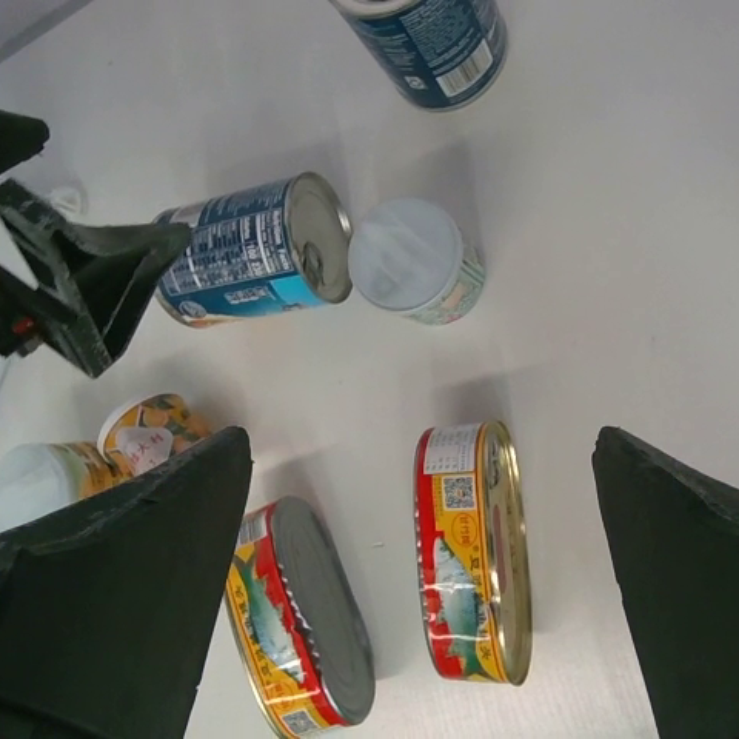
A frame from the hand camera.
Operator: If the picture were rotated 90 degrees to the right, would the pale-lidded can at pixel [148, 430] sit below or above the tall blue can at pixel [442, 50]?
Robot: Above
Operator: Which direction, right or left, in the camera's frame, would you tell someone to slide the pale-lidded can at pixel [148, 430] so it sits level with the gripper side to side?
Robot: Right
